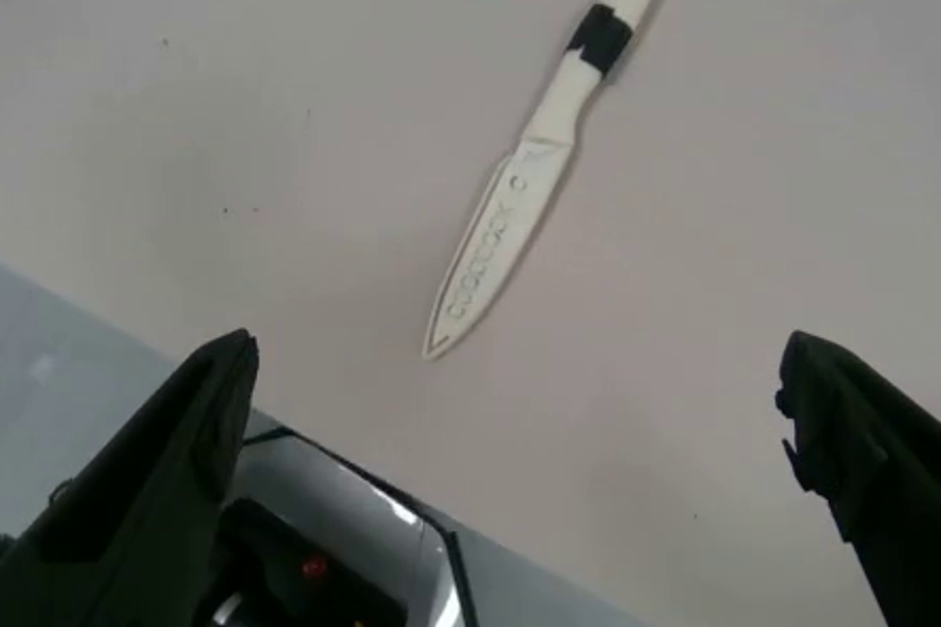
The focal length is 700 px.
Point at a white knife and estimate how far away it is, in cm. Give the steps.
Location: (529, 171)
Endpoints: (508, 157), (558, 182)
Size in pixels = sqrt((558 - 508)^2 + (182 - 157)^2) = 56 px
Actual size: about 2.4 cm
Depth = focal length * actual size / size in pixels = 700 * 2.4 / 56 = 30.0 cm
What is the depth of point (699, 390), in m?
0.284
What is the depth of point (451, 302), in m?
0.298
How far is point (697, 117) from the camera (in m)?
0.302
